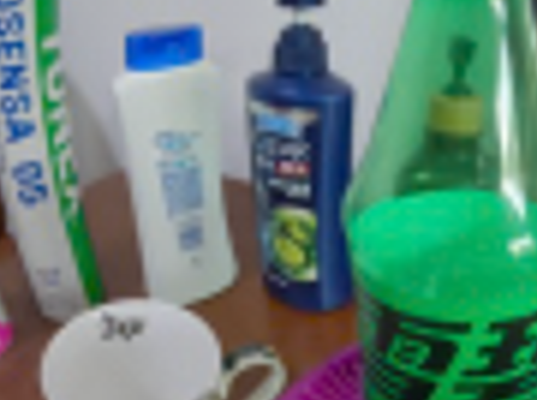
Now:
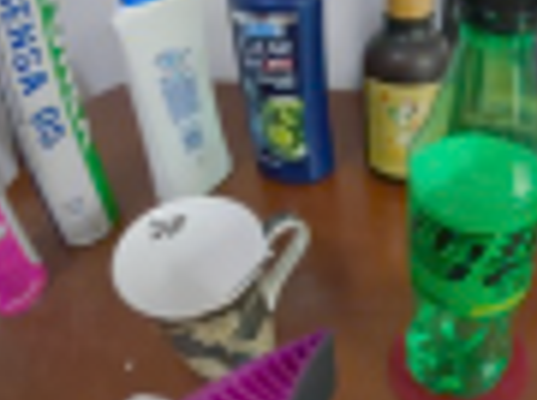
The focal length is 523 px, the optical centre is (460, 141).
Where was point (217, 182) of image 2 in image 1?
[217, 290]
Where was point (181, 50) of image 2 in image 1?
[188, 134]
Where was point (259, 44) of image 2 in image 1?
[272, 141]
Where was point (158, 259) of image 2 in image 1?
[99, 362]
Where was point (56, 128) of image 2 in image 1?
[38, 187]
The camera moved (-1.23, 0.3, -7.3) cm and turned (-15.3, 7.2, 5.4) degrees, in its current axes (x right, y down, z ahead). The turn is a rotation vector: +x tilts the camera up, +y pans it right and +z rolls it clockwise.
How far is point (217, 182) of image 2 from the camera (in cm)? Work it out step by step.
Same point in image 1: (217, 290)
Lens distortion: too large to triangulate
Depth ≈ 43.9 cm
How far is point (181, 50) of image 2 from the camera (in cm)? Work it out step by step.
Same point in image 1: (188, 134)
Lens distortion: too large to triangulate
Depth ≈ 35.8 cm
